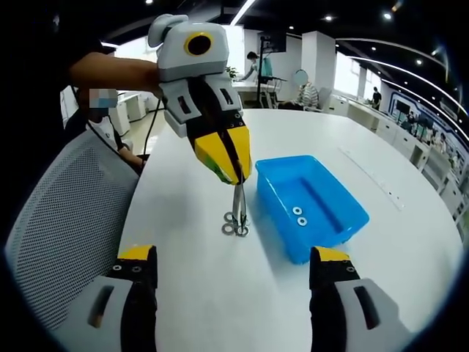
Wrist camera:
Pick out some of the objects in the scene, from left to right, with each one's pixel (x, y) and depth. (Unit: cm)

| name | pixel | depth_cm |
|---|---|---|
| white cabinet | [118, 115] | 224.5 |
| metal washer | [227, 229] | 20.9 |
| metal washer | [229, 217] | 22.6 |
| green potted plant | [232, 72] | 254.2 |
| metal washer | [242, 232] | 20.3 |
| metal washer | [302, 221] | 21.4 |
| blue plastic tray | [308, 206] | 23.8 |
| gray mesh chair | [324, 94] | 179.2 |
| white cabinet | [338, 105] | 237.4 |

